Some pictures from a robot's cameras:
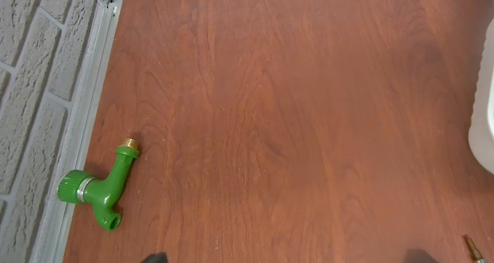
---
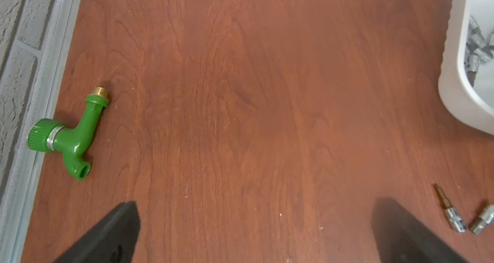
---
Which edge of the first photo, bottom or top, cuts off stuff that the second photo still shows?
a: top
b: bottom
b

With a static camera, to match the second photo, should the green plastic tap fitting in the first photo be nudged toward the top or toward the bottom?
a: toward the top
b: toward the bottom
a

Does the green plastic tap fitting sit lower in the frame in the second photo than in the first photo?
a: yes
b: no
b

